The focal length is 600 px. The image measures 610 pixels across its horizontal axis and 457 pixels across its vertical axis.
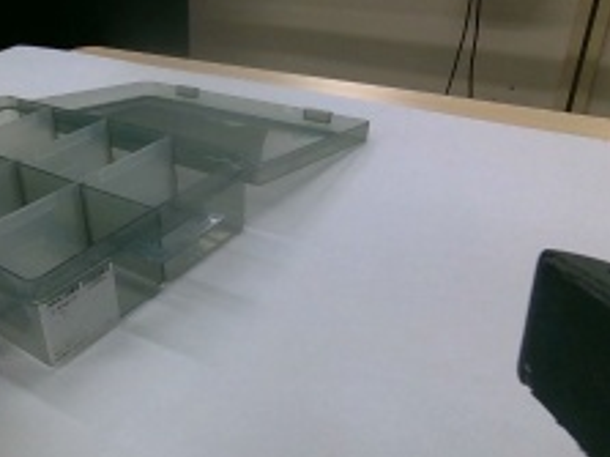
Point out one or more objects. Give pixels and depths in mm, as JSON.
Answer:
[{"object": "small white label", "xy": [75, 305], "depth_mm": 205}]

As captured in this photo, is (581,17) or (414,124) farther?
(581,17)

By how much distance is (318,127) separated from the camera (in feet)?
1.361

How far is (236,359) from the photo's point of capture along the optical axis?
220 mm

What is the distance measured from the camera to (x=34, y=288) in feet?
0.617

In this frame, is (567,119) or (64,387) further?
(567,119)

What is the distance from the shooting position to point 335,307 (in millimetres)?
251

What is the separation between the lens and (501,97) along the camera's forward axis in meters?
1.527

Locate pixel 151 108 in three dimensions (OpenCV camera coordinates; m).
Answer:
(-0.121, -0.095, 0.455)

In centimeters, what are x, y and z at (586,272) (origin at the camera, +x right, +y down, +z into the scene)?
(3.6, 0.6, 8.5)

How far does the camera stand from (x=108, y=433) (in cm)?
18.7

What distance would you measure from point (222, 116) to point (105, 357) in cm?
25.9

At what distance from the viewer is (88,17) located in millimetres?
1093

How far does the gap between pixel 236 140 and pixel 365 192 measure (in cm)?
10.5

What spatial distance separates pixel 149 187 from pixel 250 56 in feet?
4.967

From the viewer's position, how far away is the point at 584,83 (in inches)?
57.04

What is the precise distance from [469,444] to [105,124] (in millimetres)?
241

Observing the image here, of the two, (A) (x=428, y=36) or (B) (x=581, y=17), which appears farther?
(A) (x=428, y=36)
